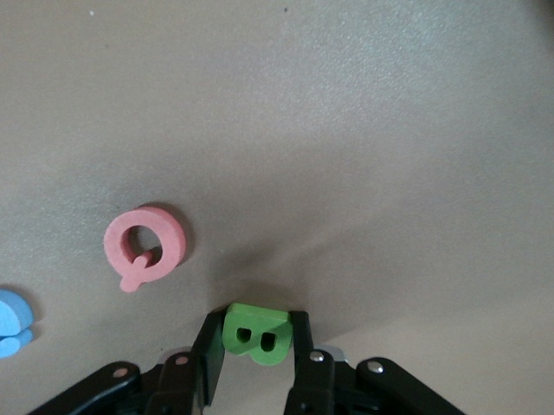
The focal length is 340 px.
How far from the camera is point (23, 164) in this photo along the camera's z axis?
0.138 meters

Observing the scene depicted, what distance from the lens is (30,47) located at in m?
0.130

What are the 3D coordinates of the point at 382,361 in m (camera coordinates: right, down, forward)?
(0.034, 0.050, 0.109)

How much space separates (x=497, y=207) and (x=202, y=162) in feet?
0.407

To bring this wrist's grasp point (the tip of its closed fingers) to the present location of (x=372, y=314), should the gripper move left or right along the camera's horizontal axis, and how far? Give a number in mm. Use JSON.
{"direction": "right", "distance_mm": 52}

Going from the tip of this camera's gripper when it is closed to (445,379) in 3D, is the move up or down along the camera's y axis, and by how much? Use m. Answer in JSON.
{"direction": "down", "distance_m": 0.020}

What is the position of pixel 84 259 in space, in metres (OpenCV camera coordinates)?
(-0.086, 0.022, 0.146)

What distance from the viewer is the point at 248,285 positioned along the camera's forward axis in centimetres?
14.7

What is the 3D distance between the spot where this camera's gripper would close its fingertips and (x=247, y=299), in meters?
0.025

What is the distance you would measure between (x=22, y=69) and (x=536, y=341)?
0.247m

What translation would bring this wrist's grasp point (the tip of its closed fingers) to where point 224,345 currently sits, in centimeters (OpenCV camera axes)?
(-1.3, 0.0, -1.7)

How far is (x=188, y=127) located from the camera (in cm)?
13.5

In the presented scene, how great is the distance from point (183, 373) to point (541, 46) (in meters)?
0.176

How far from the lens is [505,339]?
150 mm

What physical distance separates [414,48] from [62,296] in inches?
7.16

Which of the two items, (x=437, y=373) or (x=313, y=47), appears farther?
(x=437, y=373)

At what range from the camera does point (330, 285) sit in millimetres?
146

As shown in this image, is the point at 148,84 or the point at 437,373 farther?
the point at 437,373

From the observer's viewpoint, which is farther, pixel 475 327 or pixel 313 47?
pixel 475 327

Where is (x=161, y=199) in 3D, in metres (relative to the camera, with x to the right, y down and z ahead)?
(-0.049, -0.004, 0.140)

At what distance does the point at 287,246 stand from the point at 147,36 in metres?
0.100

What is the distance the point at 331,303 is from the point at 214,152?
3.24 inches

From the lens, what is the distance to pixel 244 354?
15.6 centimetres

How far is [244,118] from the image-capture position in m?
0.134

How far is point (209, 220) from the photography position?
14.2 cm
